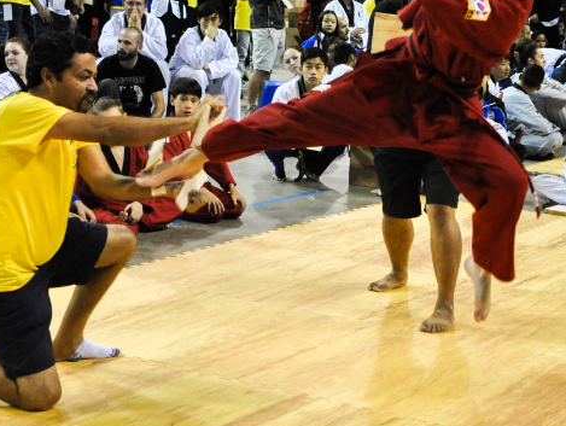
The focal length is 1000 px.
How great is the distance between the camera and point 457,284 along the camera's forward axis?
4.71 meters

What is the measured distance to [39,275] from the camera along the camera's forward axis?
3.11 metres

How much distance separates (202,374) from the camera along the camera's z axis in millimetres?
3485

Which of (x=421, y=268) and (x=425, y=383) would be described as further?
(x=421, y=268)

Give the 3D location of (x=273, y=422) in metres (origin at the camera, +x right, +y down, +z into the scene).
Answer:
(-0.03, 0.65, 3.10)

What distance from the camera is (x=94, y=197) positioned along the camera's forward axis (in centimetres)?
548

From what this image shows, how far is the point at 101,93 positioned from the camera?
6.43 metres

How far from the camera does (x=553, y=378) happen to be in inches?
139

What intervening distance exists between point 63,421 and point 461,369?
140cm

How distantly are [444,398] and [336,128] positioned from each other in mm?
962

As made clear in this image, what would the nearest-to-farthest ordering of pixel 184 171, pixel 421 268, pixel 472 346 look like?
pixel 184 171
pixel 472 346
pixel 421 268

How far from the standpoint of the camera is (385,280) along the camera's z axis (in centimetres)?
453

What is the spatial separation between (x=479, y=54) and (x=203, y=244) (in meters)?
2.65

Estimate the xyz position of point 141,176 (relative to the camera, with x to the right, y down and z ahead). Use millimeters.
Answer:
(-443, -114, 3152)

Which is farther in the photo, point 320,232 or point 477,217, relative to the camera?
point 320,232

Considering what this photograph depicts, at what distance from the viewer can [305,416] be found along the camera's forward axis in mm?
3152

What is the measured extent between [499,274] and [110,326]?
156 centimetres

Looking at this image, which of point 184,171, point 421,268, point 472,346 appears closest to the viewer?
point 184,171

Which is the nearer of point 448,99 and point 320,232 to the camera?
point 448,99

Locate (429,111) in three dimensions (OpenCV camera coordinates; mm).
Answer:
(468, -325, 3180)

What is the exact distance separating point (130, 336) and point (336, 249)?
1.67 m

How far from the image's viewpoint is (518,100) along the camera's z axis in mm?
7993

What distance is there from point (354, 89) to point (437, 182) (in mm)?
980
